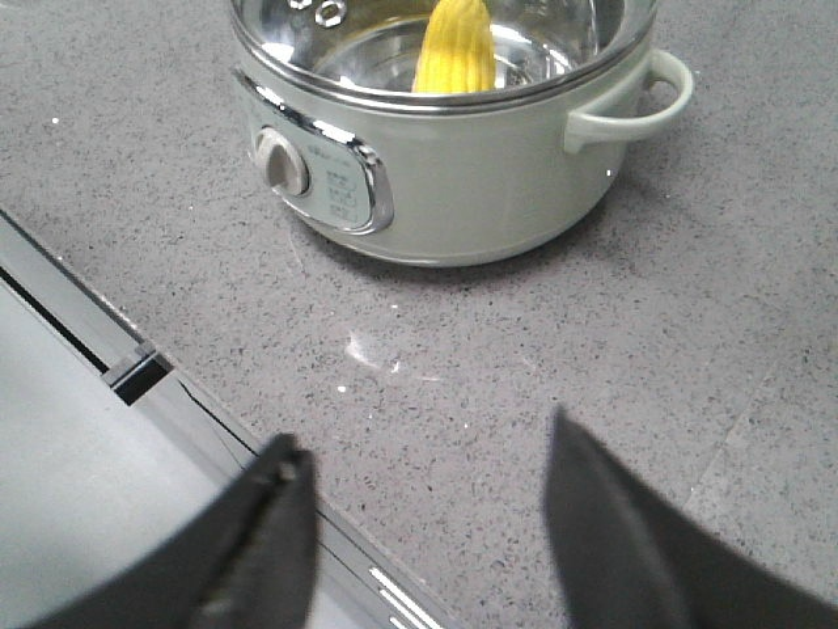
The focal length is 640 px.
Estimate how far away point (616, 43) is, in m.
0.32
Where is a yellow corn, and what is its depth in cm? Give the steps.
Position in the image: (455, 64)
Endpoints: (422, 46), (492, 46)
Size in the image = 492 - 422 = 70 px
Actual size ≈ 4.4 cm
Distance = focal length * actual size / size in the image = 640 * 4.4 / 70 = 40.2 cm
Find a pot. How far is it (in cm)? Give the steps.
Position in the image: (423, 180)
Endpoints: (249, 133), (655, 133)
Size in the image = 655 - 249 = 406 px
Actual size ≈ 21.4 cm
Distance = focal length * actual size / size in the image = 640 * 21.4 / 406 = 33.7 cm
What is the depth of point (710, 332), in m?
0.38
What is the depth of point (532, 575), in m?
0.31
